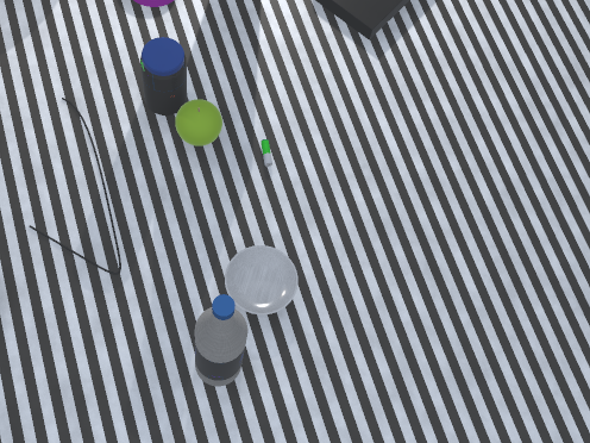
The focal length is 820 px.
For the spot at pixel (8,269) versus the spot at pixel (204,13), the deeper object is the spot at pixel (204,13).
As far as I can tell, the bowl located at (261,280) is 1.41 metres from the camera.
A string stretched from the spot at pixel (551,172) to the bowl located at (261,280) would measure 0.60 metres.
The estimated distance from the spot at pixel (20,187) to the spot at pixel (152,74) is 0.31 metres.
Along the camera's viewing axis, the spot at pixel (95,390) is 1.31 metres out.
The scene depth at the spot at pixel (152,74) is 1.41 metres.
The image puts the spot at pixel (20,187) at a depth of 1.44 metres.
